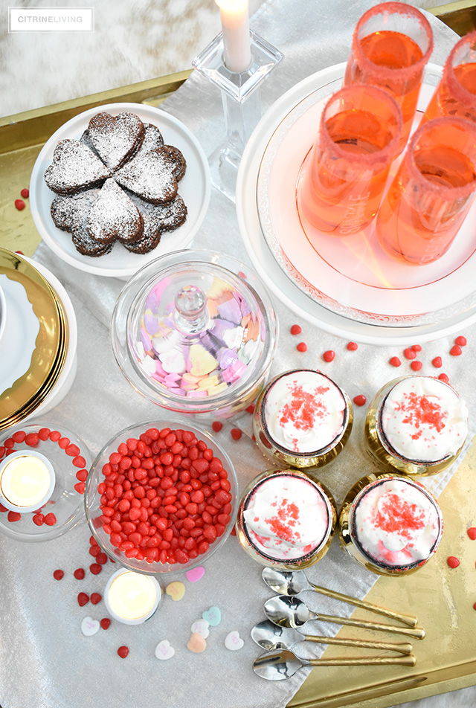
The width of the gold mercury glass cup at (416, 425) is 4 inches.
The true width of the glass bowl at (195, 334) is 7 inches.
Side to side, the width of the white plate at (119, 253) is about 8 inches.
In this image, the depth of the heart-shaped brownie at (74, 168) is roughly 36 inches.
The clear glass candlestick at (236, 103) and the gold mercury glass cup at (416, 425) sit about 15 inches from each other.
